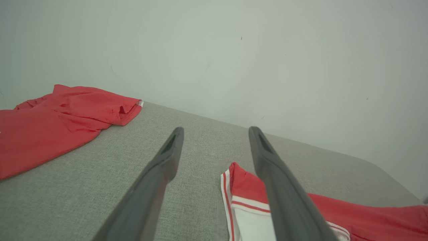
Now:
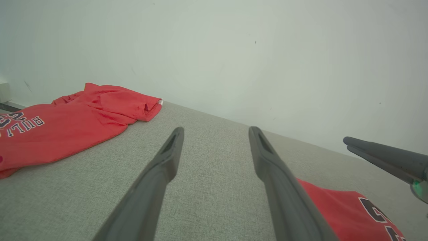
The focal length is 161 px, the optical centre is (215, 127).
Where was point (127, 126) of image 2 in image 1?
[100, 132]
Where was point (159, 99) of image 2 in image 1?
[139, 100]
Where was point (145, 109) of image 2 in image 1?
[121, 112]
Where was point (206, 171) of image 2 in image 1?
[187, 179]
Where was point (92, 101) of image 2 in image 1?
[60, 105]
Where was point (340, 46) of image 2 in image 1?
[327, 42]
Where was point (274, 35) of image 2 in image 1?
[260, 31]
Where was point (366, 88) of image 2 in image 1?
[352, 85]
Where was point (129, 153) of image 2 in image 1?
[100, 163]
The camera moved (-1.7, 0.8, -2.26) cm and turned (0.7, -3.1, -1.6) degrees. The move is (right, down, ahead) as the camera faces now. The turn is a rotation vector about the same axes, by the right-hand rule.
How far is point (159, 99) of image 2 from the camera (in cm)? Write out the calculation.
Match in image 1: (139, 100)
Lens distortion: small
With the camera's turn undone = (139, 100) rotated by (-0.7, 3.1, 1.6) degrees = (150, 101)
Shift in x = 150 − 159 = -9 px, too small to triangulate
Depth by eye ≈ 44.7 cm
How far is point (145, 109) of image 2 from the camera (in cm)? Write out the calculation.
Match in image 1: (121, 112)
Lens distortion: small
With the camera's turn undone = (121, 112) rotated by (-0.7, 3.1, 1.6) degrees = (133, 112)
Shift in x = 133 − 145 = -12 px
Pixels from centre = 133 − 215 = -82 px
Depth = (focal length × move right − pixels from centre × move ahead) ÷ shift = (161 × (-1.7) − (-82) × (-2.26)) ÷ (-12) = (-273.7 − 185.32) ÷ (-12) = -459.02 ÷ (-12) = 38.3 cm
